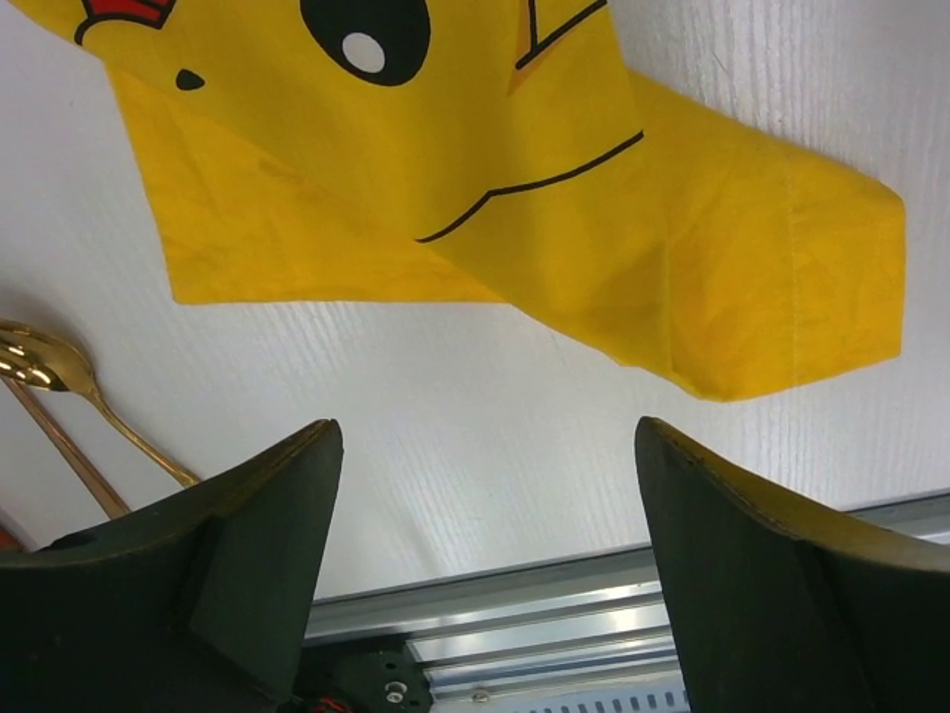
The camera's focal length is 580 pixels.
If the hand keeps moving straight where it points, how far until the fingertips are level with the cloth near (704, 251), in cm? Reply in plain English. In the pointing direction, the distance still to close between the jaws and the cloth near (704, 251) is 7.3 cm.
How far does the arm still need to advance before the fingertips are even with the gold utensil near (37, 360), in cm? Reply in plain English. Only counting the approach direction, the gold utensil near (37, 360) is forward of the fingertip plane by 6.3 cm.
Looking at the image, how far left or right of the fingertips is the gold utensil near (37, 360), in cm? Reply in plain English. Taken left-right from the claw, the gold utensil near (37, 360) is located 17.9 cm left.
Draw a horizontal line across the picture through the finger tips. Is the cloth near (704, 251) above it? Yes.
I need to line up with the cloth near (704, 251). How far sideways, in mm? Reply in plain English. The lateral shift required before the jaws line up with the cloth near (704, 251) is 74 mm right.
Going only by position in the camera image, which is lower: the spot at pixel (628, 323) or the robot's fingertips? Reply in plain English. In the camera image, the robot's fingertips appear lower than the spot at pixel (628, 323).
